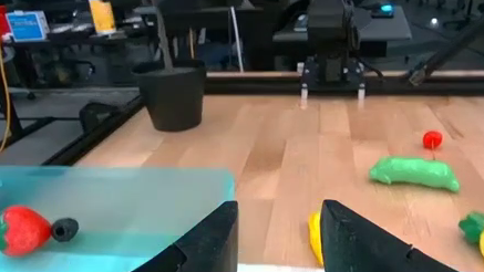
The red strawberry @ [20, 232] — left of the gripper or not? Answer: Yes
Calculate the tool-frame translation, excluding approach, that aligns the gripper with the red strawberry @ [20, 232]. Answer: Left: 0.212 m and down: 0.115 m
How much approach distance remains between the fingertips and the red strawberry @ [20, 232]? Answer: About 0.173 m
